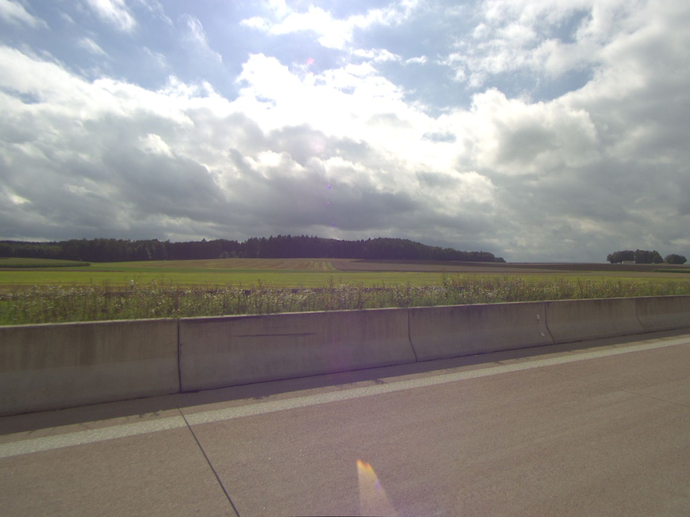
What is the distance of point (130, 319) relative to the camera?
15.6 feet

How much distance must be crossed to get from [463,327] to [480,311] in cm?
48

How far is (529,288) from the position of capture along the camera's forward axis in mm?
8783

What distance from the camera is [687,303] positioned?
1194cm

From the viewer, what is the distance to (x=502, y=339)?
7.79 meters

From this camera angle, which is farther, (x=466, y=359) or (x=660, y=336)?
(x=660, y=336)

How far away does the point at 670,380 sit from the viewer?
5.74 m

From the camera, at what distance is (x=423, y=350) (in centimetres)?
674

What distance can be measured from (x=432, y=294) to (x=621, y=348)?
3625 mm

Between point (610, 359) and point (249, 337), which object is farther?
point (610, 359)

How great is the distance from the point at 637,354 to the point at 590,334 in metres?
2.02

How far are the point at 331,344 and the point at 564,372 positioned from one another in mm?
3329

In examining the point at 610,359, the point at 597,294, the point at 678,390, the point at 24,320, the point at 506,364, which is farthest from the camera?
the point at 597,294

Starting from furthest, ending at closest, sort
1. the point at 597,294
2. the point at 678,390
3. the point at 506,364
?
the point at 597,294 > the point at 506,364 > the point at 678,390

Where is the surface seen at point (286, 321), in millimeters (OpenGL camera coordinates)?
(-804, -823, -5756)

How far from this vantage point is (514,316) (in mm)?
8179

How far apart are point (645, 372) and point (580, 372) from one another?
102cm

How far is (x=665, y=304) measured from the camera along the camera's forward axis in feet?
37.0

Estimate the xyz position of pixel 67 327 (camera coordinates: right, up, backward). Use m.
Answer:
(-2.94, -0.70, -4.45)

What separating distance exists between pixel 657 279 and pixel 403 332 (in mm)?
10488

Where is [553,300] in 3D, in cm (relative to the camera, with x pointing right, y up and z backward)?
(431, -84, -888)

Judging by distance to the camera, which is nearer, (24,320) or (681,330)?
(24,320)

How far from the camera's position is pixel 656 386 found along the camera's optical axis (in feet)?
17.4
